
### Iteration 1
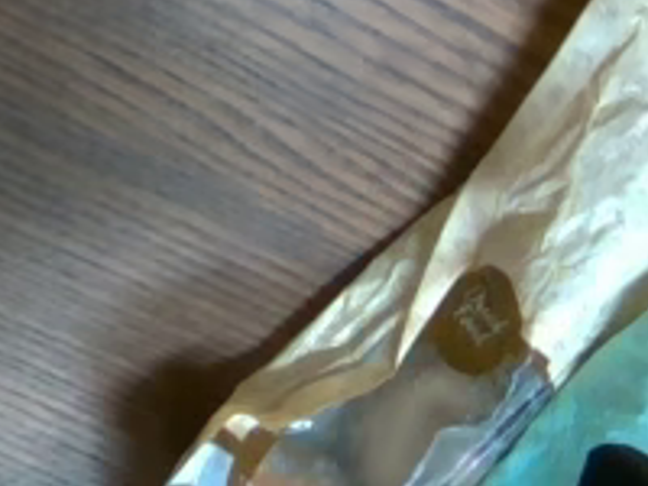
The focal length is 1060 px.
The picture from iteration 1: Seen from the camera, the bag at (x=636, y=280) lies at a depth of 23.1 centimeters.

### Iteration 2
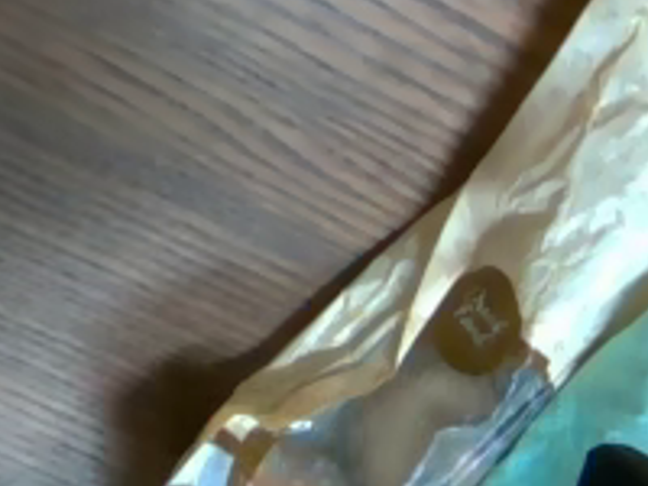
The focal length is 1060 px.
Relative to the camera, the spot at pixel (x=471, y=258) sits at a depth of 24.7 centimeters.
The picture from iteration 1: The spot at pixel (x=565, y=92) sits 23.8 centimeters from the camera.
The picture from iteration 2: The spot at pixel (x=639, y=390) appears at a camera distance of 22.8 centimeters.
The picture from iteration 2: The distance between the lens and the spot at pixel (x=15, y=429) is 25.7 centimeters.
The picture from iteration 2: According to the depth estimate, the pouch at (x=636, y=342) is 22.9 centimeters from the camera.
